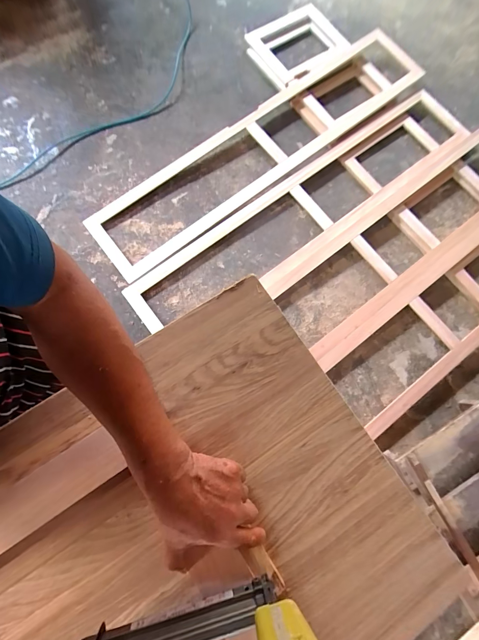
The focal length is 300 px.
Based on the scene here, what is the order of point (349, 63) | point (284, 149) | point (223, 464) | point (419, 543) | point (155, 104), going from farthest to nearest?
point (349, 63)
point (284, 149)
point (155, 104)
point (419, 543)
point (223, 464)

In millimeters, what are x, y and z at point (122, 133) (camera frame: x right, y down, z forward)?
(-530, -842, 1343)

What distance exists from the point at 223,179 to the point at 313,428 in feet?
4.421

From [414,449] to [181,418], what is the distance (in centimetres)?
110.3

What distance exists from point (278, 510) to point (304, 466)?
64 millimetres

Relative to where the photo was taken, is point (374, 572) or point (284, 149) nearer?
point (374, 572)

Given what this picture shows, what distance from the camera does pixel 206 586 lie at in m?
0.357

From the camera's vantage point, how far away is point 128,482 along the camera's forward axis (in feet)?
1.283

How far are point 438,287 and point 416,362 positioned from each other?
38.5 centimetres

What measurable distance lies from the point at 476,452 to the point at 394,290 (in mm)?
743

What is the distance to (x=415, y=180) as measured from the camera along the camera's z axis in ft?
4.881

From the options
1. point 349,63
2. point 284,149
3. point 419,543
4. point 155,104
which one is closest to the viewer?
point 419,543

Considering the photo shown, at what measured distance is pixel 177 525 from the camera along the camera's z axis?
309mm

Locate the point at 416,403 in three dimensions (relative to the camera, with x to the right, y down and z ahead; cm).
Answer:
(76.4, 36.0, 128.1)

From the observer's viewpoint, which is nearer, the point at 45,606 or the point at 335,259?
the point at 45,606

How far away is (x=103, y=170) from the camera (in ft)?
4.471

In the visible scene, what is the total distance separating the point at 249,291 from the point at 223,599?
0.376 meters

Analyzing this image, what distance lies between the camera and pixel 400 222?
57.59 inches

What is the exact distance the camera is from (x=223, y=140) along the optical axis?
1.486 meters

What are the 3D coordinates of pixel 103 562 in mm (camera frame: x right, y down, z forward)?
(-169, 300, 366)

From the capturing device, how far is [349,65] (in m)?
1.783

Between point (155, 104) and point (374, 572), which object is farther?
point (155, 104)

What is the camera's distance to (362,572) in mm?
373
